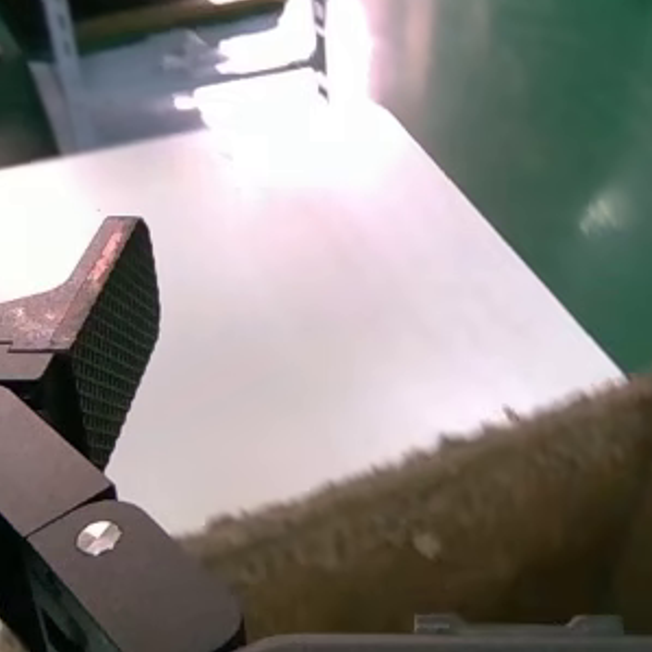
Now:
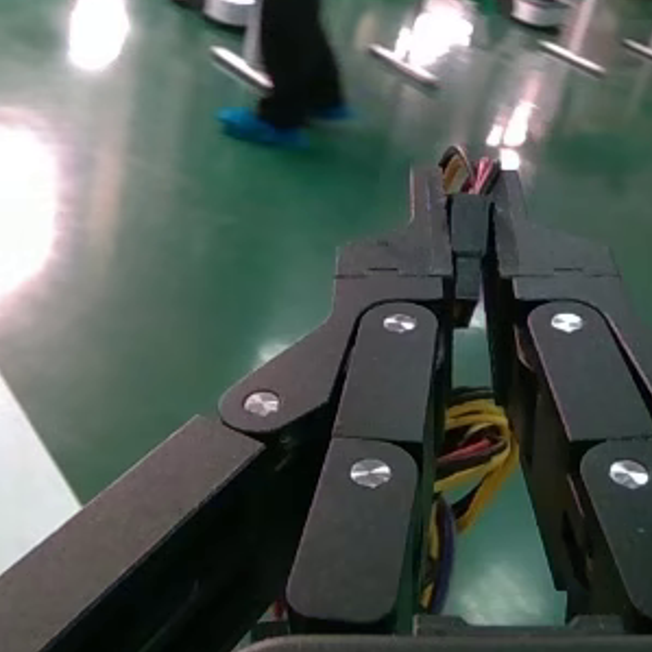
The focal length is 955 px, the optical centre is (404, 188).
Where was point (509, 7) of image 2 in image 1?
out of view
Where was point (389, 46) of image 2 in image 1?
out of view
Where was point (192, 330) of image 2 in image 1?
[541, 143]
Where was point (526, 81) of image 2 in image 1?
out of view
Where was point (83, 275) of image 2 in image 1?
[430, 95]
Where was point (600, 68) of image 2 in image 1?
out of view
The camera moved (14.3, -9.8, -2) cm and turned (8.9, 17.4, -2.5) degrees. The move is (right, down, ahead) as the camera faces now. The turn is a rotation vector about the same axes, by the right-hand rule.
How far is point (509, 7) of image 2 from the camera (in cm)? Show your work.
Same point in image 1: out of view, so can't triangulate
Depth by eye ≈ 685.0 cm
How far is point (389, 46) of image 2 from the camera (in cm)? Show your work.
Same point in image 1: out of view, so can't triangulate
Depth by eye ≈ 527.1 cm
